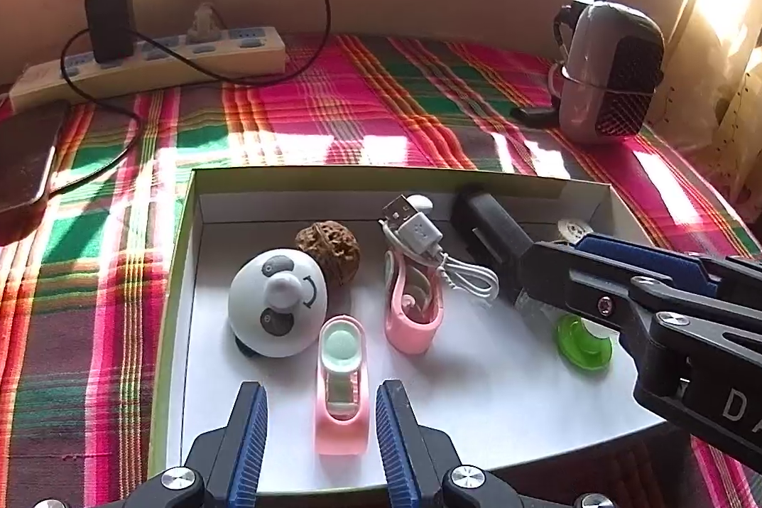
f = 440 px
Q1. Sorting the dark phone and the pink clip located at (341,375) by pixel row counted from the top, largest first, which ends up first in the list: the pink clip or the dark phone?
A1. the pink clip

Q2. If rows were numbered upward starting from the bottom edge, which of the dark phone or the power strip would be in a lower-numbered row?
A2. the dark phone

Q3. Suppose a depth sensor's output is colored so far things are bright and near things are dark. Which of the dark phone or the power strip shows up darker?
A3. the dark phone

Q4. A point one quarter of the way from the power strip toward the dark phone lies on which side of the power strip, right or left?
A4. left

Q5. If the pink clip tows the dark phone behind it, which way is the pair heading in the image, left or right?
A5. right

Q6. Which way should the camera turn, left or right, for the power strip to still be visible after whatever is at the centre of the current view has left the frame?
A6. left

